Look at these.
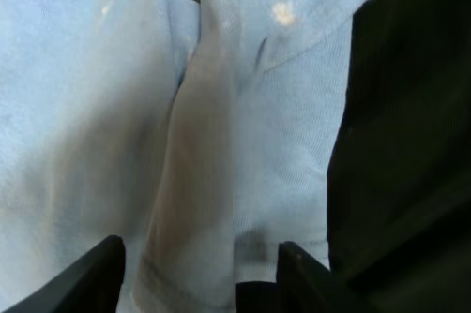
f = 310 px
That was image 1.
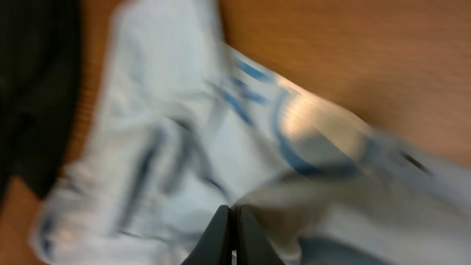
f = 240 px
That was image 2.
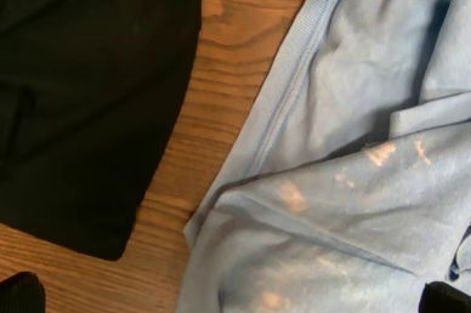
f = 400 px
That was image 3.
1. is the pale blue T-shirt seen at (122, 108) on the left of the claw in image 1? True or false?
true
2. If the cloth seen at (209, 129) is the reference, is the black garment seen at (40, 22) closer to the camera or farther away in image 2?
farther
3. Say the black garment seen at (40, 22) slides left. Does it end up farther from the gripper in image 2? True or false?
true
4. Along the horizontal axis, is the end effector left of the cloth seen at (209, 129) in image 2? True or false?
false
